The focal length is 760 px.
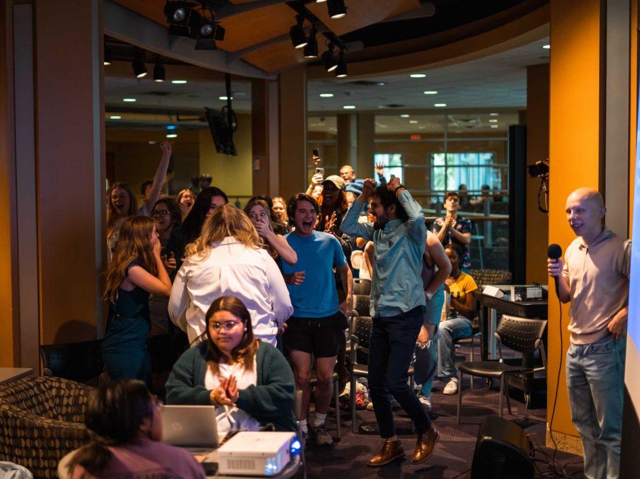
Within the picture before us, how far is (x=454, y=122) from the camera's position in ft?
53.0

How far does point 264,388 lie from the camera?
304 cm

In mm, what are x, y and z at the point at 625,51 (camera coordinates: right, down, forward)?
(1753, -1083, 4363)

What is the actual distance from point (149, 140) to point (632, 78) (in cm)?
1656

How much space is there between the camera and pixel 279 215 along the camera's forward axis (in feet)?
20.5

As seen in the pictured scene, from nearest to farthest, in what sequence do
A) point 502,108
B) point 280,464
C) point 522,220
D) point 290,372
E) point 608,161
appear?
1. point 280,464
2. point 290,372
3. point 608,161
4. point 522,220
5. point 502,108

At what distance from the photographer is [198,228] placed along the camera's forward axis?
4725 mm

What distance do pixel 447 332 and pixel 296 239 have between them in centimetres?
230

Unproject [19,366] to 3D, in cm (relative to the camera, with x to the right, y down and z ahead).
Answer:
(-189, 80, 476)

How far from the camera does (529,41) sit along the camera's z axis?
7882 millimetres

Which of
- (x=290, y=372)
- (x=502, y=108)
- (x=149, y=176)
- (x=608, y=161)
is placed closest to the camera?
(x=290, y=372)

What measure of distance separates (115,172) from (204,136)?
3.68 meters

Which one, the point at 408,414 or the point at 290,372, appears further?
the point at 408,414

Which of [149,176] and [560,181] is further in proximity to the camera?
[149,176]

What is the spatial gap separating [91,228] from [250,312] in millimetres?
1428

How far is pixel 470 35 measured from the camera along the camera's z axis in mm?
8480

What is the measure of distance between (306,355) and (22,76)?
2.42 metres

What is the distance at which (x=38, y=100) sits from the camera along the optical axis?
455 cm

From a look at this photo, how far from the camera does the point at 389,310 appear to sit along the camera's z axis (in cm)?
437

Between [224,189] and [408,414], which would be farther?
[224,189]

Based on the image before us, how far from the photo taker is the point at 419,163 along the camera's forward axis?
16.8 metres

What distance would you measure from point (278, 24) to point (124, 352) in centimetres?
404

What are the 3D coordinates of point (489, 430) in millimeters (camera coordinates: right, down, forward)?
(823, 933, 3695)
